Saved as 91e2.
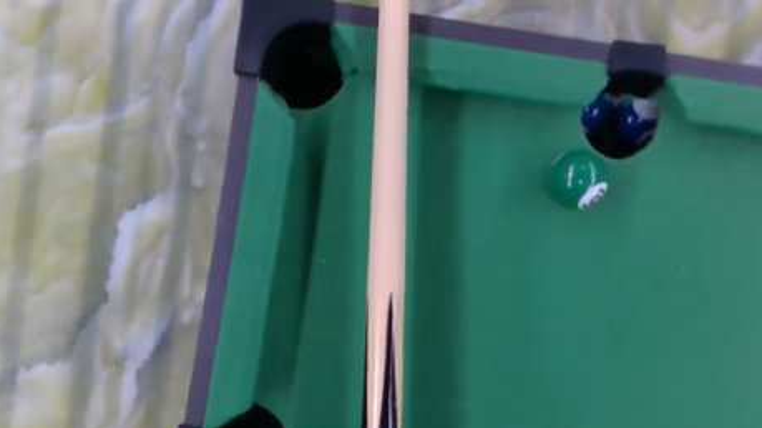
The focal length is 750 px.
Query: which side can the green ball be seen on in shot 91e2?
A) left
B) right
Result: B) right
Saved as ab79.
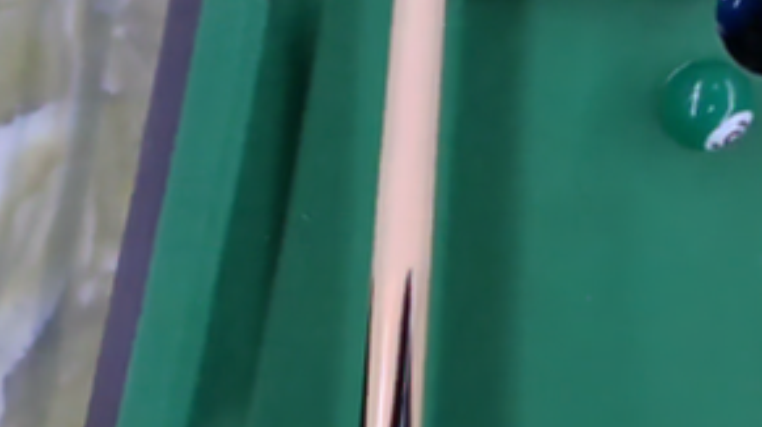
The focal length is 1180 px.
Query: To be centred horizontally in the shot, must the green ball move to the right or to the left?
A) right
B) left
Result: B) left
